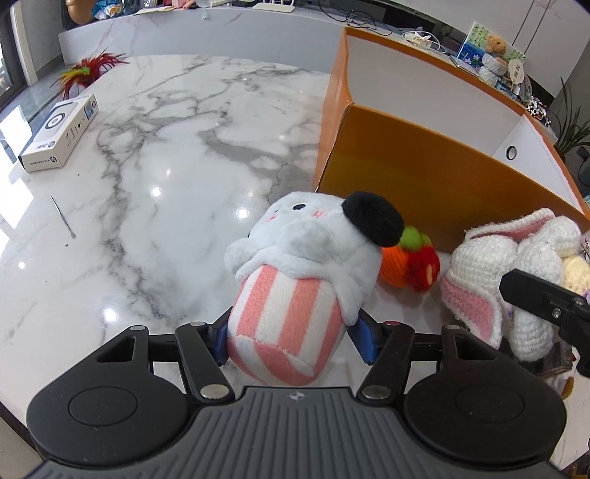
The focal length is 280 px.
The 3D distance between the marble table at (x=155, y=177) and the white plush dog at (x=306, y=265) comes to 201 mm.
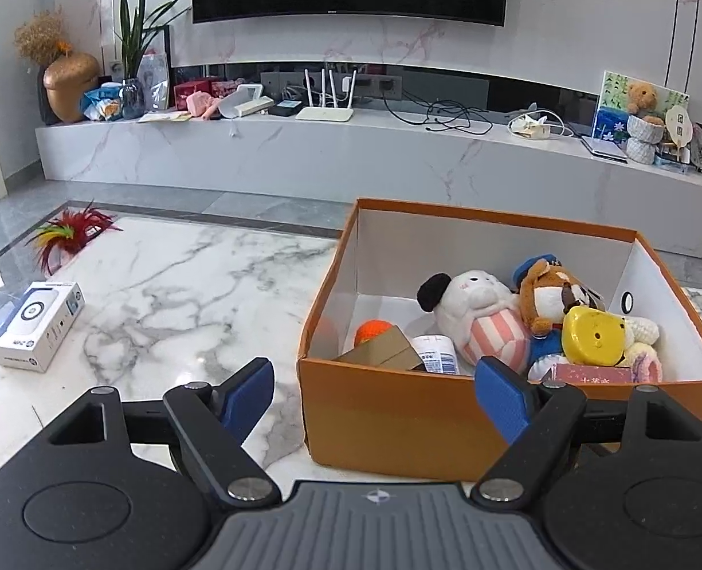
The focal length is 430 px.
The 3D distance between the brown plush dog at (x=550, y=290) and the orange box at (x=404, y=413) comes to 162 mm.
